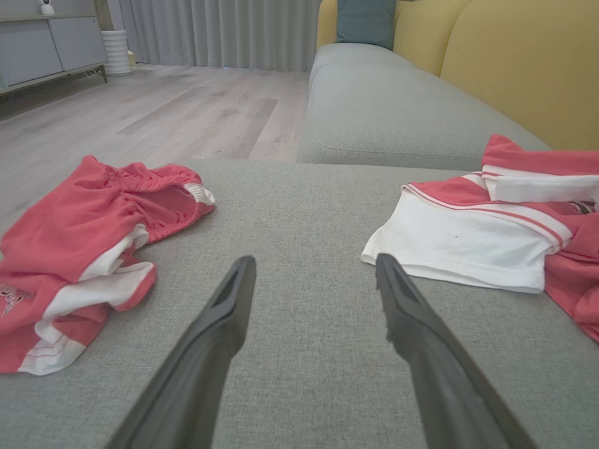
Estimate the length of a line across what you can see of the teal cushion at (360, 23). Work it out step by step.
Real span ≈ 42.9 cm
Endpoints: (337, 23), (393, 25)
Span in pixels = sqrt((393 - 337)^2 + (25 - 23)^2) = 56 px
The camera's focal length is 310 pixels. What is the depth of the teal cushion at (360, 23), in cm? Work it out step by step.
Depth = focal length * real span / span in pixels = 310 * 42.9 / 56 = 237.5 cm
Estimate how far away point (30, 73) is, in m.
1.779
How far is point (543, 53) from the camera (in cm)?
75.5
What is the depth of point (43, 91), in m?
2.177
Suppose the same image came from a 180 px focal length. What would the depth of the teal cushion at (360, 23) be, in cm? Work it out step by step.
Depth = focal length * real span / span in pixels = 180 * 42.9 / 56 = 137.9 cm
